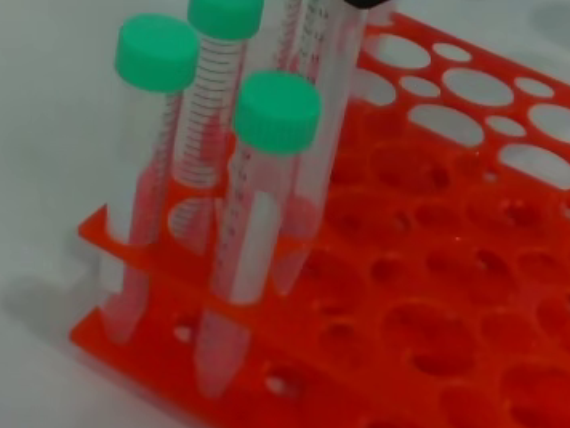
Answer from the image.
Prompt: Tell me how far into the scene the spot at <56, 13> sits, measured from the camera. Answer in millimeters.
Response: 470 mm, roughly.

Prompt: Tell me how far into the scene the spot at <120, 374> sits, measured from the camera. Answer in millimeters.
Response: 308 mm, roughly.

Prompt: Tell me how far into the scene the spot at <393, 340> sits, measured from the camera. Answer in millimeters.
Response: 285 mm, roughly.

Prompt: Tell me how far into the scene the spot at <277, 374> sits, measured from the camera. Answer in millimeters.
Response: 312 mm, roughly.

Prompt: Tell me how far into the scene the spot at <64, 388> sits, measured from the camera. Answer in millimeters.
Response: 299 mm, roughly.

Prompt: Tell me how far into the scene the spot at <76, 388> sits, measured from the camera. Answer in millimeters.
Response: 300 mm, roughly.

